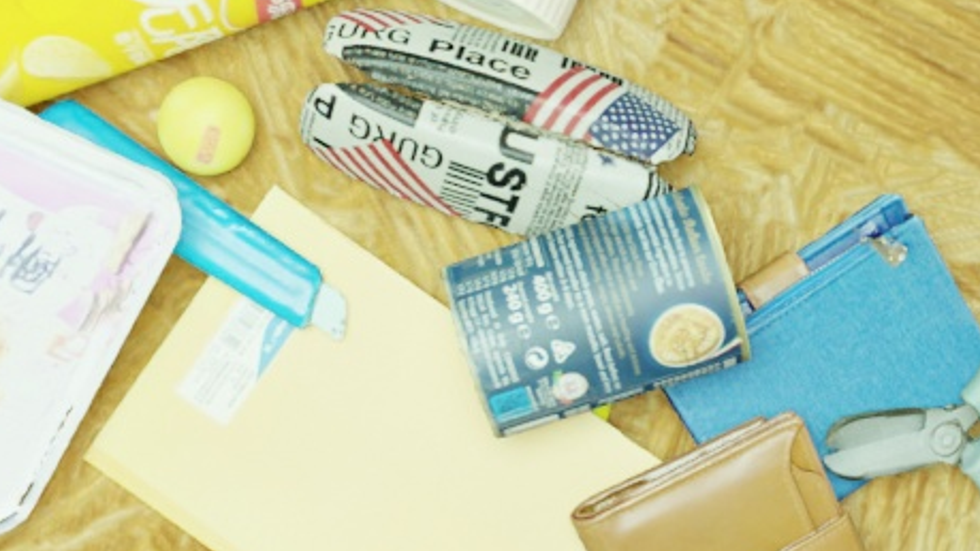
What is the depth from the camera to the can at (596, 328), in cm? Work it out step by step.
Edge pixels: (464, 350), (729, 265)
Physical size across the view ≈ 11.3 cm
Size in the image = sqrt((729 - 464)^2 + (350 - 265)^2) = 278 px
Focal length ≈ 1960 px
Depth = focal length * physical size / size in the image = 1960 * 11.3 / 278 = 79.7 cm
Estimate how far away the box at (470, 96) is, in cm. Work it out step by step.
Edge pixels: (323, 33), (688, 153)
Physical size across the view ≈ 16.2 cm
Size in the image = sqrt((688 - 323)^2 + (153 - 33)^2) = 384 px
Depth = focal length * physical size / size in the image = 1960 * 16.2 / 384 = 82.7 cm
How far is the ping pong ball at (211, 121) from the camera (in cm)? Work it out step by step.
Edge pixels: (155, 126), (256, 126)
Physical size across the view ≈ 4.2 cm
Size in the image = 256 - 155 = 101 px
Depth = focal length * physical size / size in the image = 1960 * 4.2 / 101 = 81.5 cm
